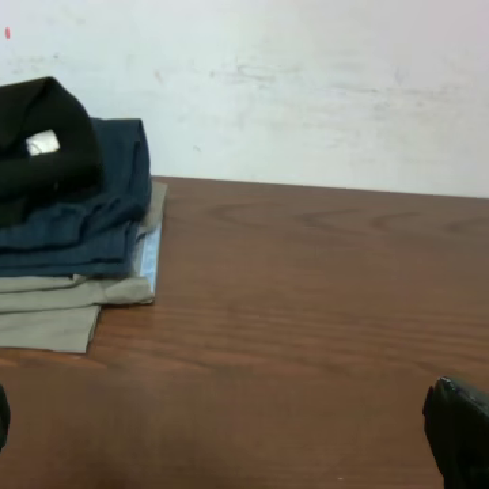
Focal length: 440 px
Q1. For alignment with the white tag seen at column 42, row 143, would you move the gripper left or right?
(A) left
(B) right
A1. A

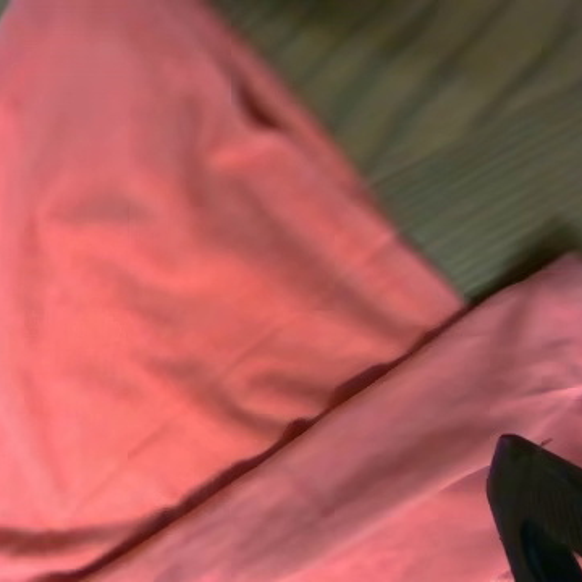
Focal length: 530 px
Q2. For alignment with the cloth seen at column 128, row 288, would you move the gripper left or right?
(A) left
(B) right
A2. A

